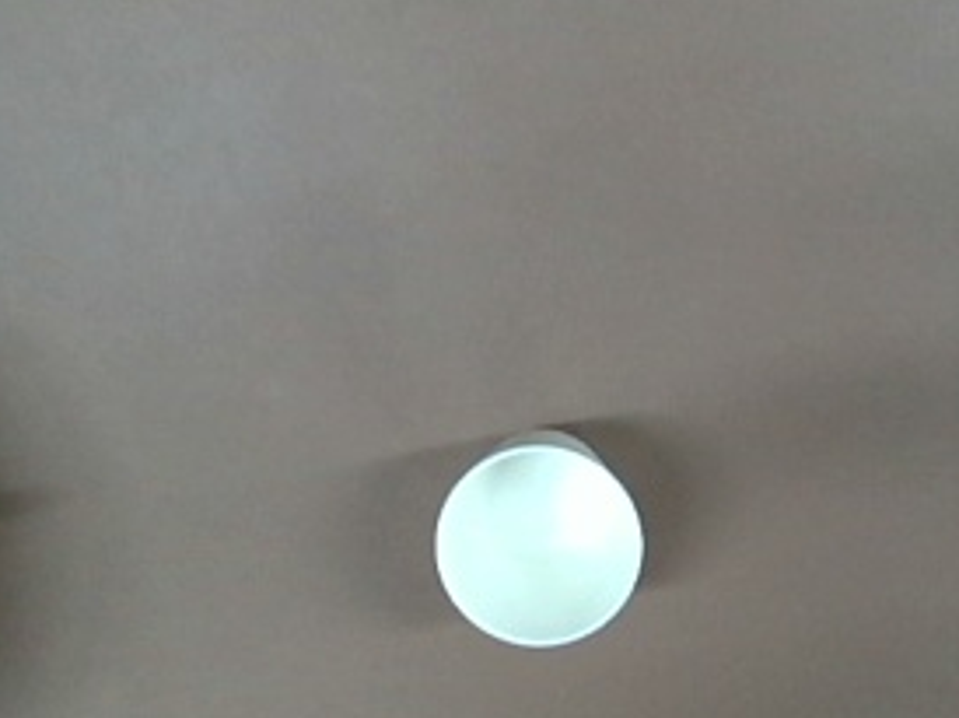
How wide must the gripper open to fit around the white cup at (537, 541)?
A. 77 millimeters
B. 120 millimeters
A.
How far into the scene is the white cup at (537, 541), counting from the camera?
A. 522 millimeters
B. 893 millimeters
A.
